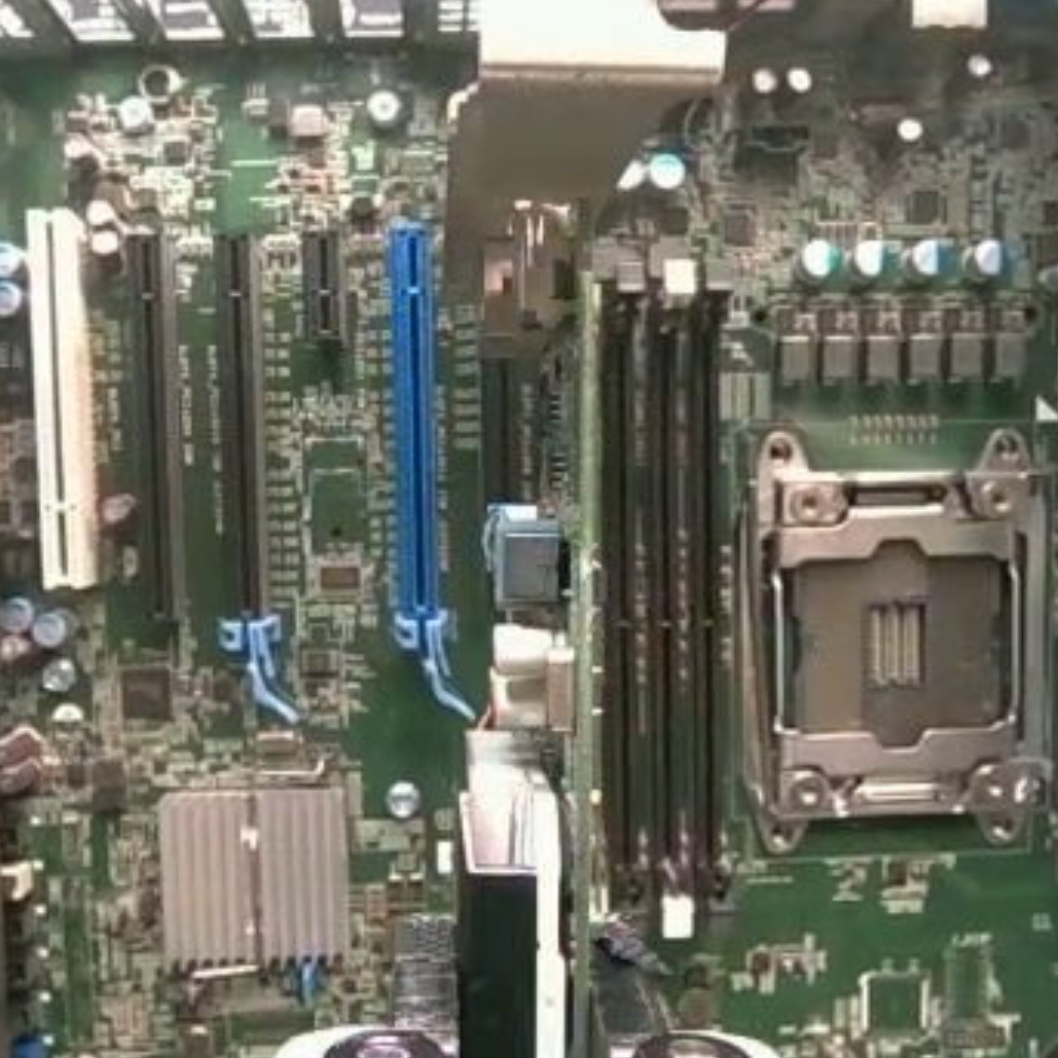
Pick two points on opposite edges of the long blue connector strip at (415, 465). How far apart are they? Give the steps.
Real size ≈ 11.1 cm
Endpoints: (394, 227), (436, 700)
Size in pixels = sqrt((436 - 394)^2 + (700 - 227)^2) = 475 px
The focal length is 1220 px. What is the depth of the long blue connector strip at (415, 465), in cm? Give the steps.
Distance from the camera = focal length * real size / size in pixels = 1220 * 11.1 / 475 = 28.5 cm
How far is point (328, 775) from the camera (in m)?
0.296
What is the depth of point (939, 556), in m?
0.294
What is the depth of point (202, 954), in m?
0.293
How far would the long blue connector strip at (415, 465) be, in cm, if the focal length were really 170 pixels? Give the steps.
Distance from the camera = focal length * real size / size in pixels = 170 * 11.1 / 475 = 4.0 cm
